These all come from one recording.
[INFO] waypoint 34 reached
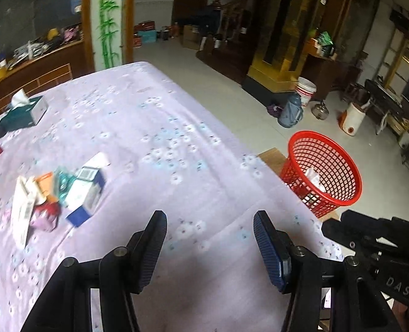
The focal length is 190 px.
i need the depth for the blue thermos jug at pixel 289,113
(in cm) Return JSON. {"value_cm": 165.6}
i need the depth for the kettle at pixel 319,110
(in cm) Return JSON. {"value_cm": 203.4}
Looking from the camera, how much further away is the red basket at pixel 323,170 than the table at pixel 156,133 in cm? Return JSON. {"value_cm": 6.2}
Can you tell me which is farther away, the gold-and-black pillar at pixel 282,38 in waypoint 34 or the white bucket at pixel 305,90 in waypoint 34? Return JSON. {"value": "white bucket"}
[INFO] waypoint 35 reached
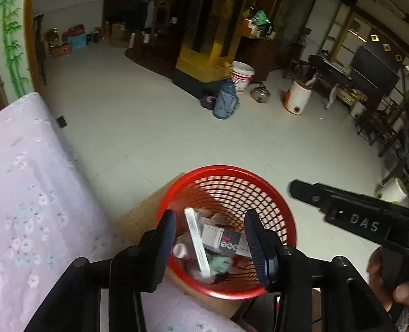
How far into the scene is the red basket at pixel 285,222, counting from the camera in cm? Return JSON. {"value_cm": 27.6}
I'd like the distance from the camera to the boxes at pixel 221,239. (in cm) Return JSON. {"value_cm": 29.1}
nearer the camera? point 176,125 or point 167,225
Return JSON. {"value": "point 167,225"}
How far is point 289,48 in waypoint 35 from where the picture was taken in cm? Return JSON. {"value_cm": 327.9}
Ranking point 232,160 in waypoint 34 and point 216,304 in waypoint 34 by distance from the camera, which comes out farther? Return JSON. {"value": "point 232,160 in waypoint 34"}
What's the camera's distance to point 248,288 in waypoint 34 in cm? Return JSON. {"value_cm": 20.4}
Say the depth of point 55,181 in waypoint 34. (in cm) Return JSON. {"value_cm": 23.4}
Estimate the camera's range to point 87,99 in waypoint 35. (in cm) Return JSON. {"value_cm": 160.1}
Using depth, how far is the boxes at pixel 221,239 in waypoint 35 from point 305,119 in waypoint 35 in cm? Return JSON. {"value_cm": 246.7}
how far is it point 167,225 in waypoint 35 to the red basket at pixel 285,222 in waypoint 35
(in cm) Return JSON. {"value_cm": 23.7}
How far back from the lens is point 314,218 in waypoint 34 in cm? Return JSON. {"value_cm": 28.0}
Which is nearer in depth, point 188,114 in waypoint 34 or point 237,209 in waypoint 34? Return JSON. {"value": "point 237,209 in waypoint 34"}
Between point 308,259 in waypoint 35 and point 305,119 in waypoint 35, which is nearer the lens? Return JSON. {"value": "point 308,259 in waypoint 35"}
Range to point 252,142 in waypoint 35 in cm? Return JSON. {"value_cm": 163.8}
